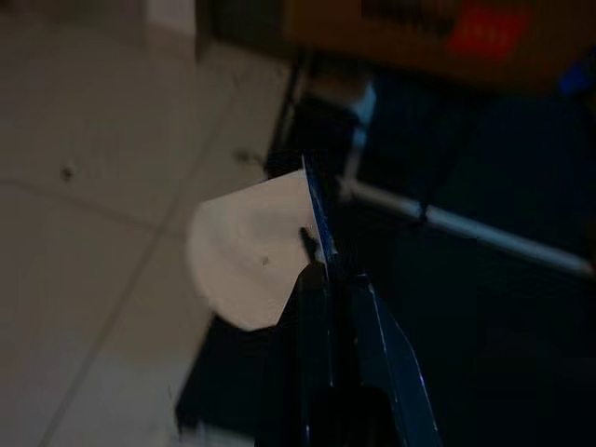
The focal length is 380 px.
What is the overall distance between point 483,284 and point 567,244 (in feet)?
1.038

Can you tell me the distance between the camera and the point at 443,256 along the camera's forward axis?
90.3 cm

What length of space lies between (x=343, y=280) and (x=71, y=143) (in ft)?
3.309

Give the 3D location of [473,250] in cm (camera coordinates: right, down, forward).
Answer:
(42.3, 6.9, 92.2)

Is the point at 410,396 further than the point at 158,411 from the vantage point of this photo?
No

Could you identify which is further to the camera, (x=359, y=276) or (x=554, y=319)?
(x=554, y=319)

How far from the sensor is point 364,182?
0.982 metres

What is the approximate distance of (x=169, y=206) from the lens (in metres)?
0.859

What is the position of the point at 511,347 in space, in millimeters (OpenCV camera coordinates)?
(461, 273, 821)

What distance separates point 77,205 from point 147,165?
0.175 m

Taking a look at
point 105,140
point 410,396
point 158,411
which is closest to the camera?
point 410,396

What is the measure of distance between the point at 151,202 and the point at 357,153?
1.772 ft

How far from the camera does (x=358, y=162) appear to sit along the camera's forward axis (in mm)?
1014

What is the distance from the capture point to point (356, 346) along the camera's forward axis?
2.64 inches

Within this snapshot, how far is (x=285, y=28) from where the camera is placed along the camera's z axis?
0.576 metres

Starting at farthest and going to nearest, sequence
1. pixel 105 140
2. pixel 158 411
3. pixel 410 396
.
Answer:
pixel 105 140 > pixel 158 411 > pixel 410 396

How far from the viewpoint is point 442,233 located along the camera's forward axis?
935mm

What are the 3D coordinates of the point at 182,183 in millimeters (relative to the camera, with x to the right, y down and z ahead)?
(-277, -91, 888)

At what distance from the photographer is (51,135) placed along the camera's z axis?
90.4 cm

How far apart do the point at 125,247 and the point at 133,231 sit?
38mm

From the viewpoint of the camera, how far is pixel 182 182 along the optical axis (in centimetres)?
89.1

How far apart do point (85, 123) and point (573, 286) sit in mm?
1263
